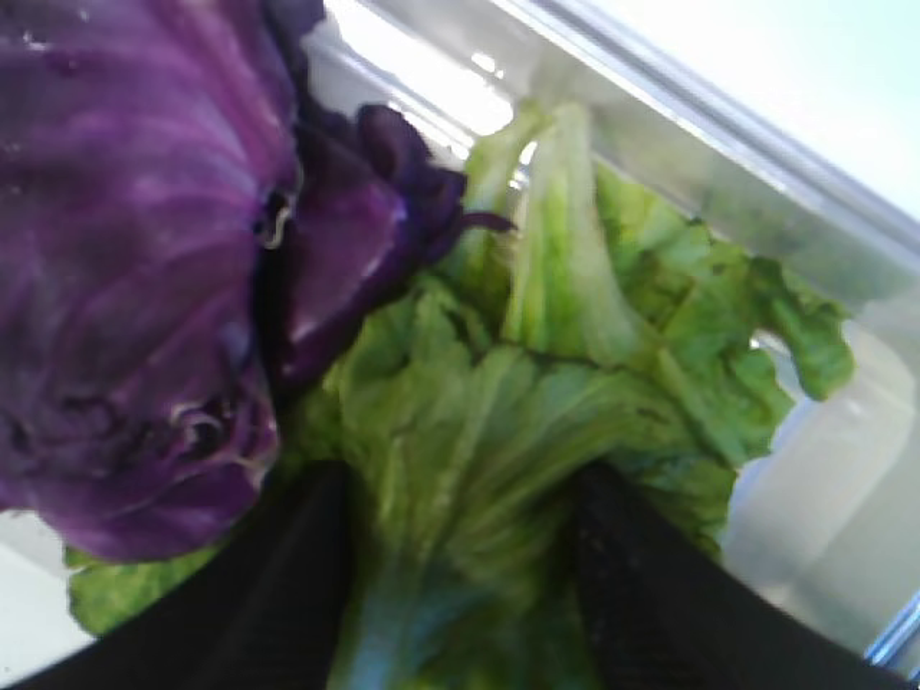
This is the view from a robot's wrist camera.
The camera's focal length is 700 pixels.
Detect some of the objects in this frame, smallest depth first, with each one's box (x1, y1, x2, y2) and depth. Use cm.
- purple cabbage: [0, 0, 483, 561], 9.9 cm
- clear plastic container: [0, 0, 920, 684], 13.6 cm

